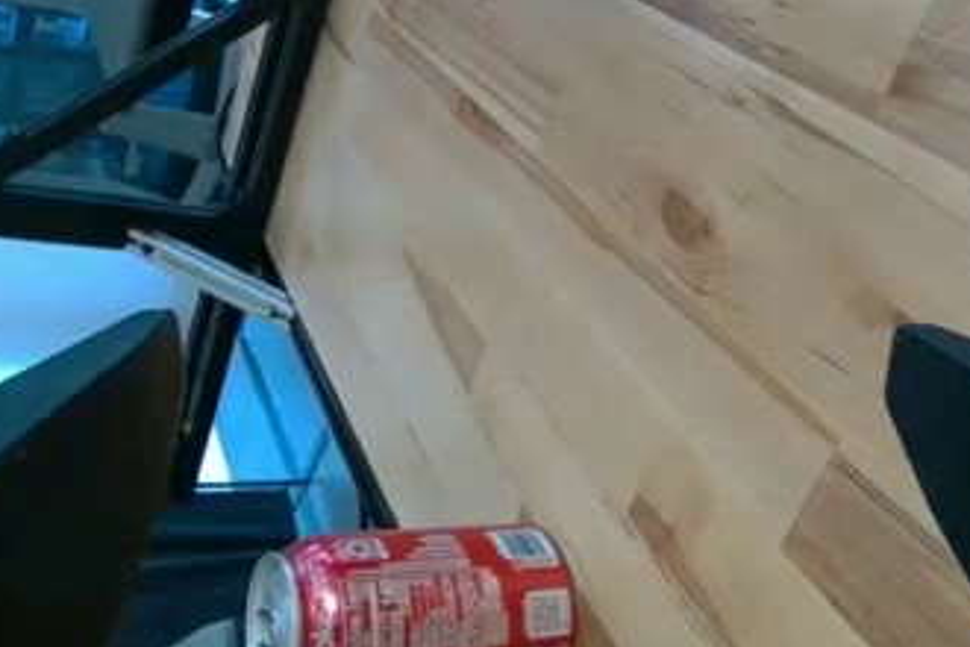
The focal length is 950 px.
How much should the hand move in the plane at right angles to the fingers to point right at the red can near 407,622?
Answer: 0.032m to the left, 0.212m down
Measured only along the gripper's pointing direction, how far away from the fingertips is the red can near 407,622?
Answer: approximately 0.174m
